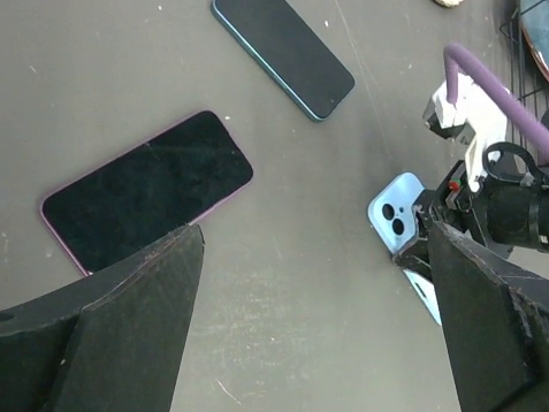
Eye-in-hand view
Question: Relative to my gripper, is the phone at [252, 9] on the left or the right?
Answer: left

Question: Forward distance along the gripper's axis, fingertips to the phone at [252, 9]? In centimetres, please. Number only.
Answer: 30.1

